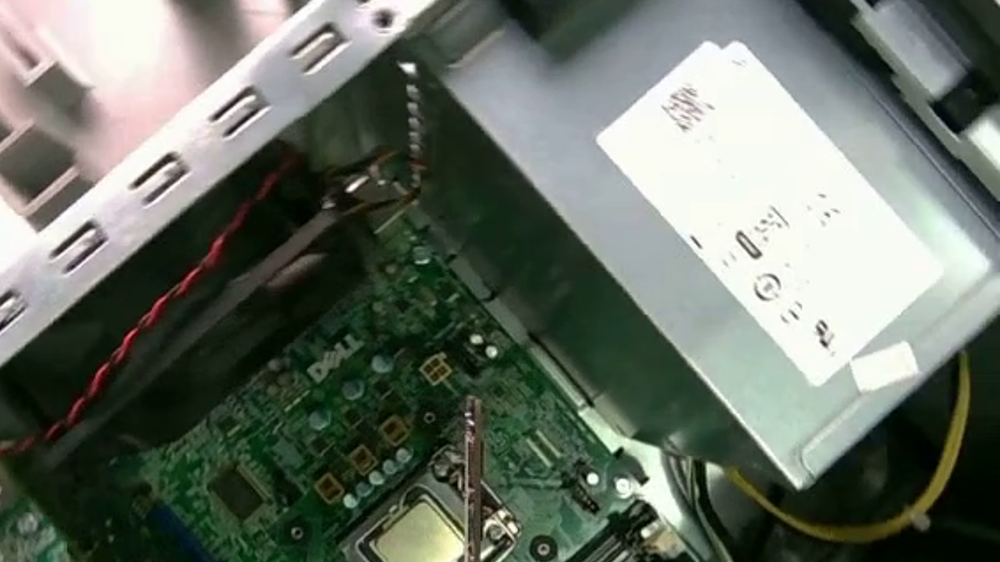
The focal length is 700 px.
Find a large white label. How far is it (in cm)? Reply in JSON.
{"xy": [771, 211], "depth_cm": 16.5}
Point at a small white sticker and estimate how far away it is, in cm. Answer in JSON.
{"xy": [886, 370], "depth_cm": 16.4}
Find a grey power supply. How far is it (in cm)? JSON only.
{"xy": [629, 257], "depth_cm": 16.4}
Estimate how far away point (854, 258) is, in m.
0.165
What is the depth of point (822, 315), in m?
0.164
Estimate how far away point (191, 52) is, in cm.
31.5
